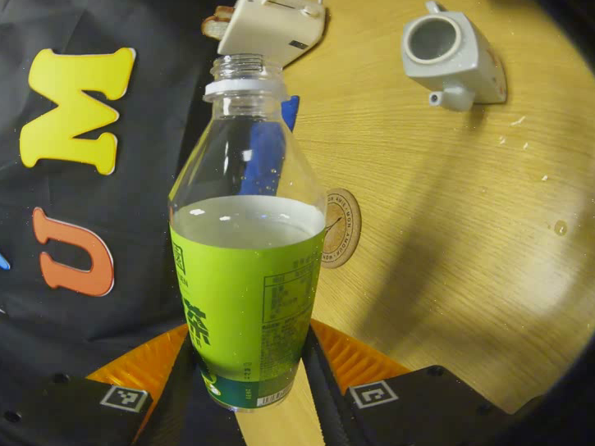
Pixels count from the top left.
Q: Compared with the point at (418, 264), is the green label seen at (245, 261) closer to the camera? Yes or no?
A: Yes
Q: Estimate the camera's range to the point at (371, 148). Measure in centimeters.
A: 25.1 cm
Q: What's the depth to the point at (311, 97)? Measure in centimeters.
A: 36.8 cm
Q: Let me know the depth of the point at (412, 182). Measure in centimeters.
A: 20.3 cm
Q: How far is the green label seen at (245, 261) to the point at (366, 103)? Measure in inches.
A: 10.2 in
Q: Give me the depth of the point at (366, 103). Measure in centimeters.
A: 25.7 cm
